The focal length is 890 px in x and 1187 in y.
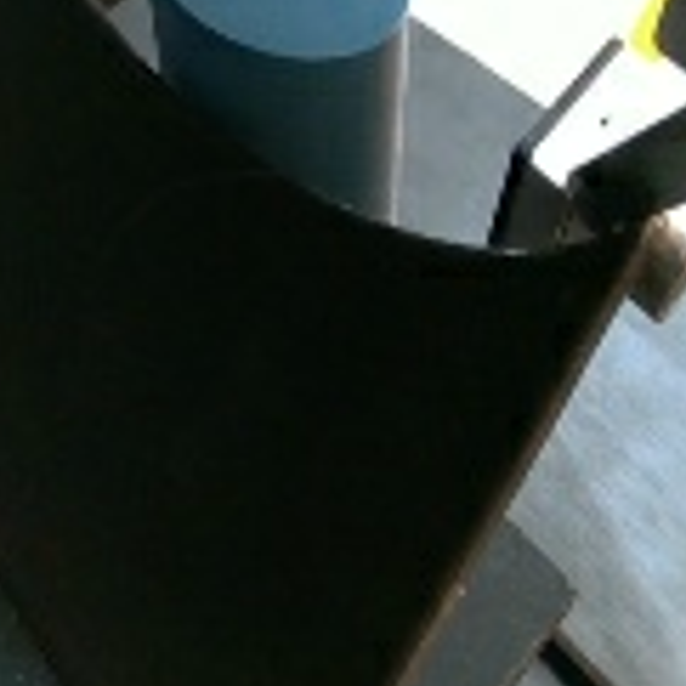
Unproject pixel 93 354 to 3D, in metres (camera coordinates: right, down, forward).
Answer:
(-0.034, 0.001, 0.119)

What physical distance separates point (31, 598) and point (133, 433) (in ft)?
0.077

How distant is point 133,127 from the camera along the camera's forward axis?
0.120 metres

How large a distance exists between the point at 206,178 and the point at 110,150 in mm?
17

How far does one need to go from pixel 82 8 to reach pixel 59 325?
0.035 metres

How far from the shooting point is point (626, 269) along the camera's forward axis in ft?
0.314

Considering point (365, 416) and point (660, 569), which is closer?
point (365, 416)

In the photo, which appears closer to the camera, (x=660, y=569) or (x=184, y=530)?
(x=184, y=530)

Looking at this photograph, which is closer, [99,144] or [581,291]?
[581,291]

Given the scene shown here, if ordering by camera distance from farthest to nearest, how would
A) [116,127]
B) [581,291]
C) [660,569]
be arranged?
[660,569] > [116,127] > [581,291]

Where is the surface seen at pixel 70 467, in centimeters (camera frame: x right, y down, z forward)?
(-3.8, 1.3, 11.9)

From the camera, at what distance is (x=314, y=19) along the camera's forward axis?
0.113 m

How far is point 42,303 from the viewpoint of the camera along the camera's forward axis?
0.406 feet

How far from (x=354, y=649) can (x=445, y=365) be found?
2.6 cm

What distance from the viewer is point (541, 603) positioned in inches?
7.36

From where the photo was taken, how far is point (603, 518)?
0.338m

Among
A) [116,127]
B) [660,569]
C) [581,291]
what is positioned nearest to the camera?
[581,291]

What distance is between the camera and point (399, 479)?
101 millimetres

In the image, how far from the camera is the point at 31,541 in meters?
0.120

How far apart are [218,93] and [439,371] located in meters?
0.041

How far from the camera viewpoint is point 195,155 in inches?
4.54

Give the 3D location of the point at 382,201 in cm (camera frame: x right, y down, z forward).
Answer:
(0.5, -1.5, 12.8)
